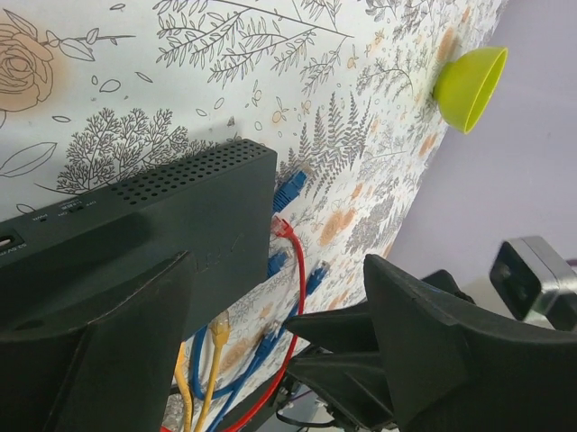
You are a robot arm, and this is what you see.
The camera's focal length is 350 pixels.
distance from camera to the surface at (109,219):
14 centimetres.
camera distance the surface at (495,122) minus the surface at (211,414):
26 centimetres.
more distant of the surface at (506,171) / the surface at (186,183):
The surface at (506,171).
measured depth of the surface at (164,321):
11 centimetres.
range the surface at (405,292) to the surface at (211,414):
35 centimetres.
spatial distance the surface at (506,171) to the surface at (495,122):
9 centimetres.
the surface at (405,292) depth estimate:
10 centimetres.
